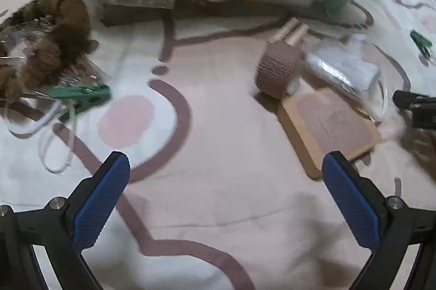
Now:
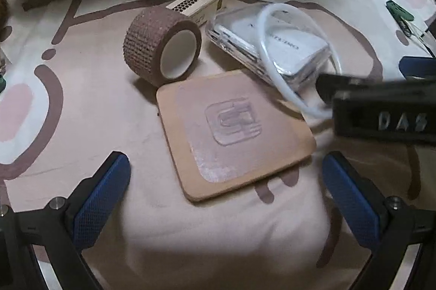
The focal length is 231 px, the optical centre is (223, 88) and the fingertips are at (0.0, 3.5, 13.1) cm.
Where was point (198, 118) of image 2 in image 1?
[316, 121]
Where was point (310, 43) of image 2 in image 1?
[369, 69]
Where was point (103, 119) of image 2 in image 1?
[235, 126]
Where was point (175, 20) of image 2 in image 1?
[300, 53]
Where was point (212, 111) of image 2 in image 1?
[322, 116]
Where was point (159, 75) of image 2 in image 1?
[285, 92]
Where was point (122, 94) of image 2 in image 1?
[247, 106]
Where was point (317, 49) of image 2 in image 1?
[374, 73]
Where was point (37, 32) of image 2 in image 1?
[135, 49]
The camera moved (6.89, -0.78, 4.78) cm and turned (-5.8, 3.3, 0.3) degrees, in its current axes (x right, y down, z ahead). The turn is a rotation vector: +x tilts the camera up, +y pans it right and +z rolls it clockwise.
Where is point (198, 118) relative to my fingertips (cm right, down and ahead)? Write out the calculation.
Match in image 1: (316, 121)
Lens distortion: small
Corrected for the turn = (316, 121) rotated by (5.8, -3.3, -0.3) degrees = (300, 97)
Disparity in x = 300 - 198 = 102 px
Pixels from centre = 300 - 223 = 77 px
Depth = (focal length * move right - pixels from centre * move ahead) / disparity = (231 * 6.89 - 77 * 4.78) / 102 = (1591.59 - 368.06) / 102 = 1223.53 / 102 = 12.0 cm
Right of the camera = (x - centre x) * depth / focal length = (198 - 223) * 12.0 / 231 = -1.3 cm
Down from the camera = (y - centre y) * depth / focal length = (118 - 88) * 12.0 / 231 = 1.6 cm
From the fingertips = (right, down, depth) - fingertips = (-1.3, 1.6, 12.0) - (0.0, 3.5, 13.1) = (-1.3, -1.9, -1.1) cm
Would closing now pinch that exact spot? no
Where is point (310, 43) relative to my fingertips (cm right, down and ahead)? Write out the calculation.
Match in image 1: (369, 69)
Lens distortion: too large to triangulate
Depth by eye ≈ 15.2 cm
Right of the camera ≈ 6.1 cm
Down from the camera ≈ -3.1 cm
From the fingertips = (right, down, depth) - fingertips = (6.1, -3.1, 15.2) - (0.0, 3.5, 13.1) = (6.1, -6.6, 2.1) cm
Would closing now pinch that exact spot? no
